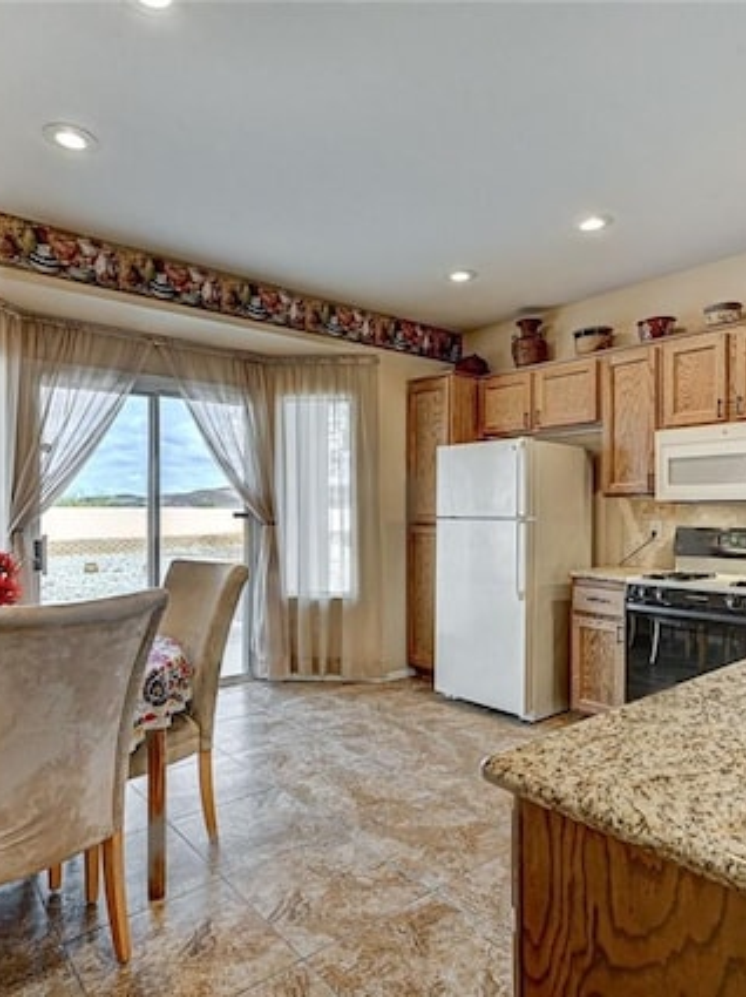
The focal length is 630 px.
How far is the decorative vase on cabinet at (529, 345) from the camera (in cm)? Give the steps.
Edges: (529, 316), (529, 366)
True span ≈ 34.1 cm
Span in pixels = 366 − 316 = 50 px
Distance from the camera = focal length × true span ÷ span in pixels = 630 × 34.1 ÷ 50 = 429.7 cm
